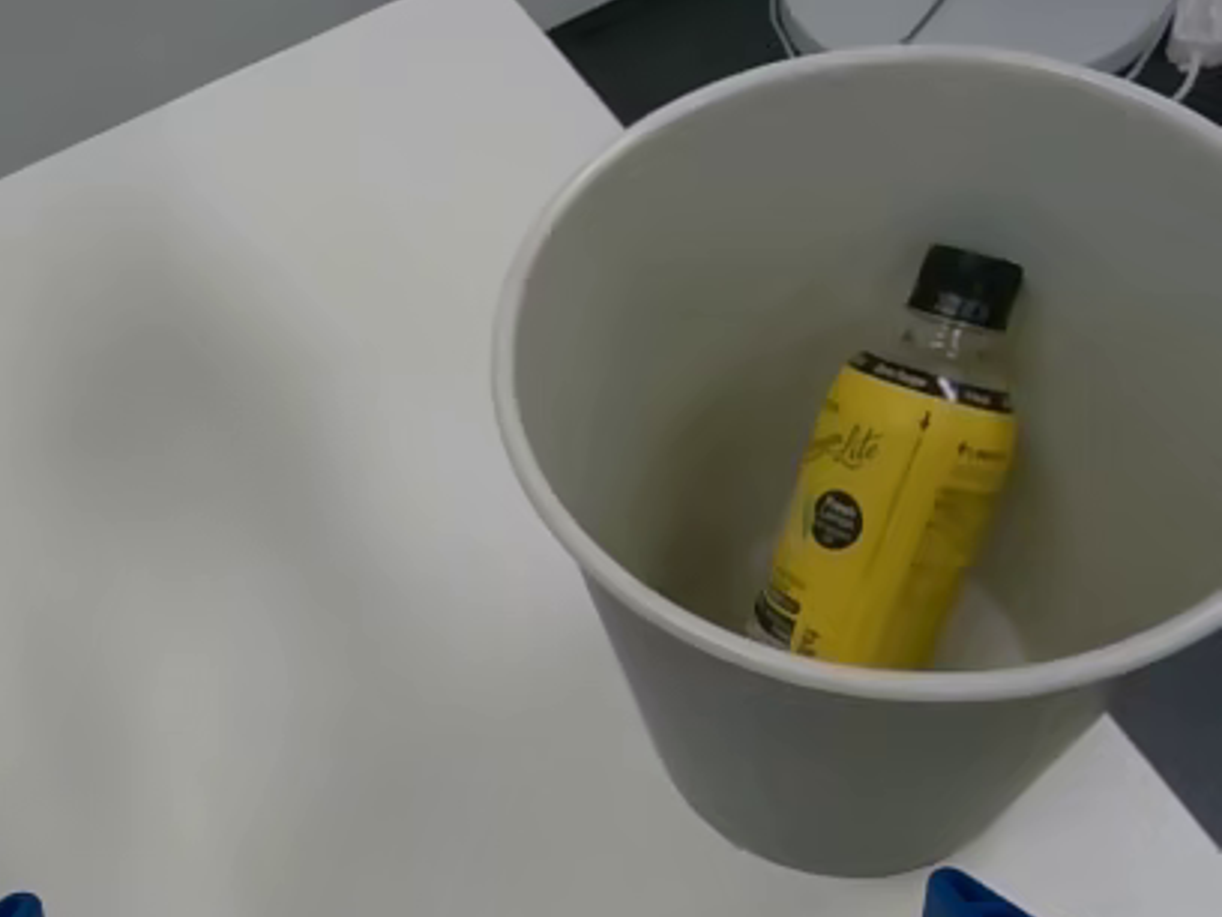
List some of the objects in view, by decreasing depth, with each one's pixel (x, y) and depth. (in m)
- gray plastic bucket: [672, 328]; 0.401 m
- yellow bottle: [906, 462]; 0.364 m

